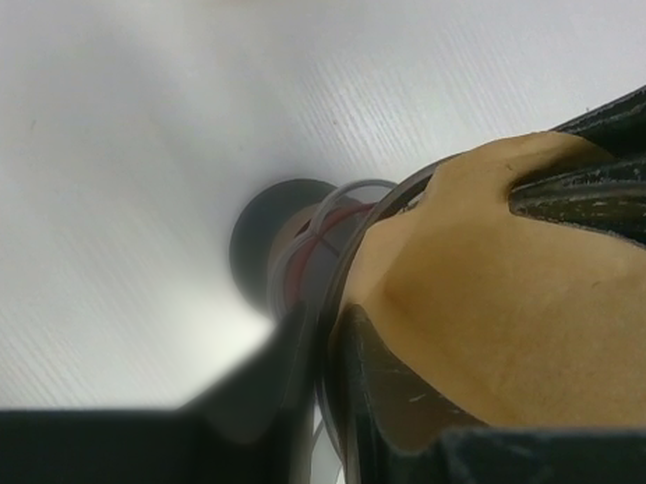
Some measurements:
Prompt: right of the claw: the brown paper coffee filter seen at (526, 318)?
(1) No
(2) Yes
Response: 2

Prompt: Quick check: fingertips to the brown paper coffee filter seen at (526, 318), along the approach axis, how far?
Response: 1.5 centimeters

